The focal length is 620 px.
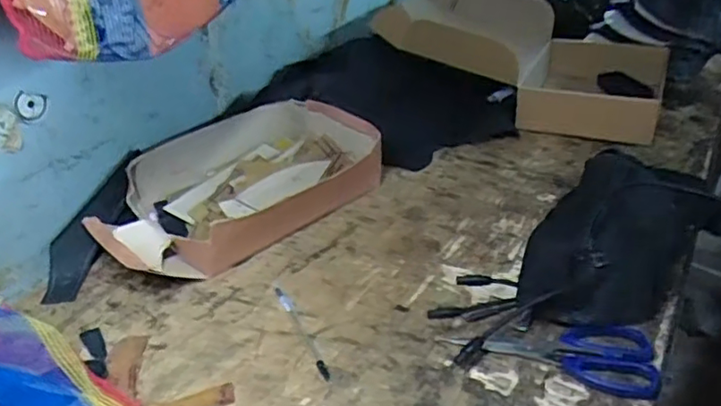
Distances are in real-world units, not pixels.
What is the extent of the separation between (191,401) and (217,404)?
24 mm

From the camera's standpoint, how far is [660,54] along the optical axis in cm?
111.3

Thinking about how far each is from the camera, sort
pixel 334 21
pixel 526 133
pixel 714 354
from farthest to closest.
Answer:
pixel 714 354 → pixel 334 21 → pixel 526 133

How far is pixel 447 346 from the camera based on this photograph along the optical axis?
0.59 meters

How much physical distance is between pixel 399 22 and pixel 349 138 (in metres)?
0.26

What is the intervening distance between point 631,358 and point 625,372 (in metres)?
0.02

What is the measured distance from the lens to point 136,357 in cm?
58.9

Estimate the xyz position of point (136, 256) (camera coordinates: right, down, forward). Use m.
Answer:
(-0.238, 0.057, 0.654)

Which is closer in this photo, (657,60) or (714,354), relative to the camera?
(657,60)

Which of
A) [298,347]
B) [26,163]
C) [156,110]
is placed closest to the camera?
[298,347]

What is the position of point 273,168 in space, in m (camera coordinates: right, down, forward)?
(-0.112, -0.044, 0.791)

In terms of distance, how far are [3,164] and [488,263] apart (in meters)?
0.53

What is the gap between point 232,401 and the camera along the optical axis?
0.54 meters

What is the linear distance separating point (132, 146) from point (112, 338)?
0.27 meters

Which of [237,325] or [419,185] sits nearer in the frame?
[237,325]

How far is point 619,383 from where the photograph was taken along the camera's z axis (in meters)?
0.55

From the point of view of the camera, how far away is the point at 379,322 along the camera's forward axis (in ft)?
2.05

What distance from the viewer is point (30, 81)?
0.64 m

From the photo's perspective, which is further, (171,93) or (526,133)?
(526,133)

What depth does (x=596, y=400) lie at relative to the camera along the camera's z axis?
20.91 inches

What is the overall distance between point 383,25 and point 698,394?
1.22 m

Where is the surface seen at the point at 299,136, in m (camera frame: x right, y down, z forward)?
(-0.087, -0.095, 0.875)

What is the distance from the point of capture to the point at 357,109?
100.7 cm
